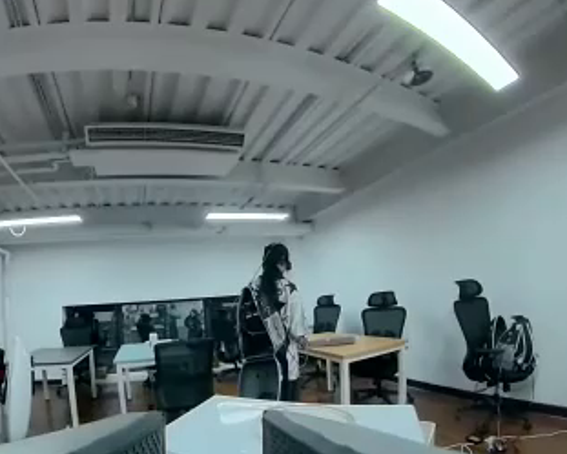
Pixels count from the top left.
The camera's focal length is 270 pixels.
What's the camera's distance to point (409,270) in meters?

3.17 m.

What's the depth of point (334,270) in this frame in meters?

4.24 m.

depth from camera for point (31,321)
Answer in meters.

2.90 m.

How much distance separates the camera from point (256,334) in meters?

1.58 m.

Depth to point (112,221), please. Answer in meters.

3.62 m.

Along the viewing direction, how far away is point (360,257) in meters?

3.82 m.

